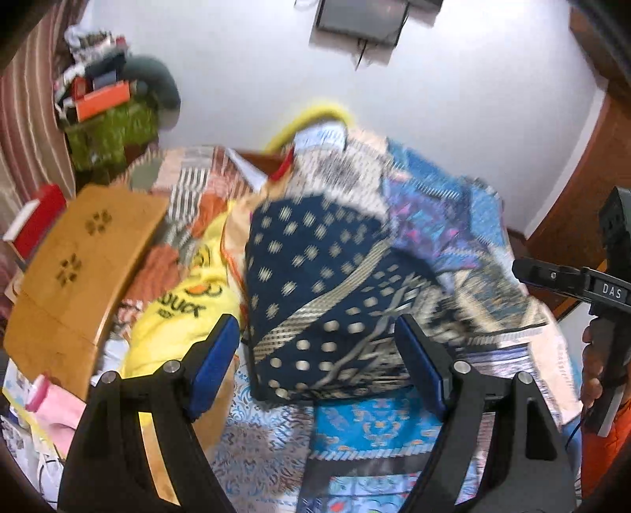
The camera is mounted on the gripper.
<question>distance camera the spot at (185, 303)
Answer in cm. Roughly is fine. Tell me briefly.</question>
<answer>Looks like 26 cm.</answer>
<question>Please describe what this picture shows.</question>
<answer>The picture shows a large heap of patterned and coloured fabrics against a pale wall, with a brown box and other items at the left, and black gripper jaws with blue pads in the foreground.</answer>
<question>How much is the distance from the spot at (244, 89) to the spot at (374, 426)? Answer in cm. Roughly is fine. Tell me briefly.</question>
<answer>About 142 cm.</answer>
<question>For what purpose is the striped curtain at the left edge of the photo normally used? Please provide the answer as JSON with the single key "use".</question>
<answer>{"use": "covering a window or doorway to block light and provide privacy"}</answer>
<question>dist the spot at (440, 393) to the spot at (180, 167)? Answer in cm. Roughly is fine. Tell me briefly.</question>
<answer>About 84 cm.</answer>
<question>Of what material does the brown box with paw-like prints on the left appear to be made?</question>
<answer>It appears to be made of cardboard.</answer>
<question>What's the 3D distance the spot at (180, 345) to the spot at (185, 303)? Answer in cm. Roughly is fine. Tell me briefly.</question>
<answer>approx 6 cm</answer>
